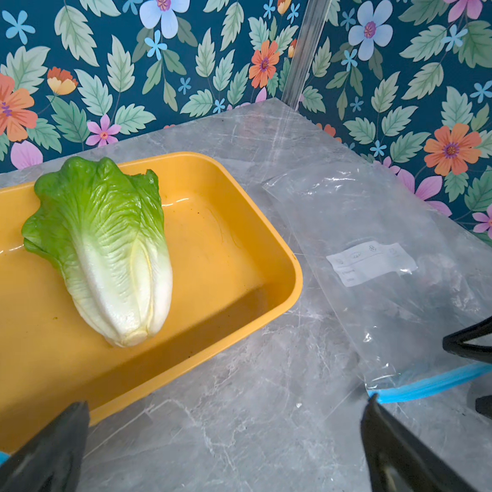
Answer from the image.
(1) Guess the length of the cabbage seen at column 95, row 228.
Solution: 0.173 meters
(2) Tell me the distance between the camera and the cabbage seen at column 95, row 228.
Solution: 0.264 meters
